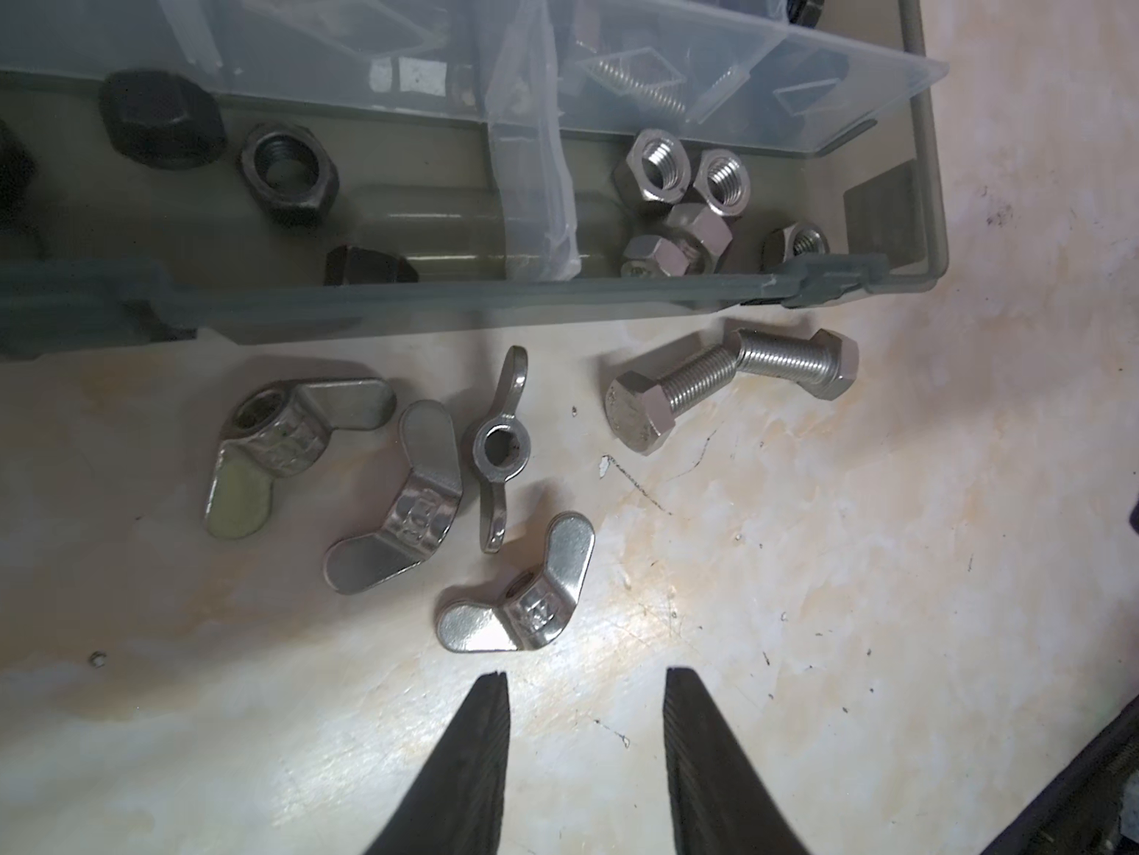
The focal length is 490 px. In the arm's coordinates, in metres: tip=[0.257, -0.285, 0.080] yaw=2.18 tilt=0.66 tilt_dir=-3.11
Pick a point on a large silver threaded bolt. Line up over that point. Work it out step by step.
Large silver threaded bolt: at (645, 403)
Going straight down, the gripper lands at: (502, 622)
Error right in the picture ≈ 0.041 m
Error up in the picture ≈ 0.062 m
Picture right, in the arm's axes = (cos(yaw), sin(yaw)) = (cos(2.18), sin(2.18)) = (-0.572, 0.820)
Picture up, in the arm's axes = (-sin(yaw), cos(yaw)) = (-0.820, -0.572)
Move = error right × picture right + error up × picture up = 0.041 × (-0.572, 0.820) + 0.062 × (-0.820, -0.572) = (-0.074, -0.002) m
Target = tip + move = (0.257, -0.285) + (-0.074, -0.002) = (0.183, -0.287) m
Length of the move = √((-0.074)² + (-0.002)²) = 0.074 m
Lined up to begin with (within 0.02 m)? 0.074 ≥ 0.02, so no
